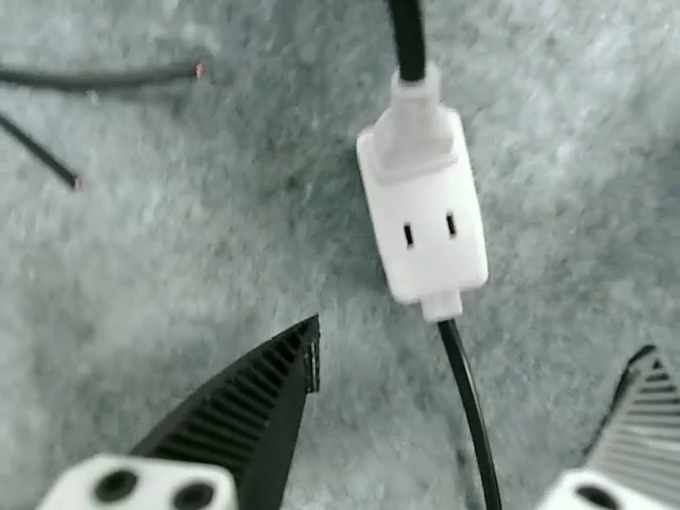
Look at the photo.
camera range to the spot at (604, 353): 0.150 meters
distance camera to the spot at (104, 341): 0.168 meters
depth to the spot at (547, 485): 0.156 meters
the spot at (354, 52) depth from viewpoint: 0.147 meters
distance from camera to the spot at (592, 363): 0.151 meters
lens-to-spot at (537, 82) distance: 0.142 meters
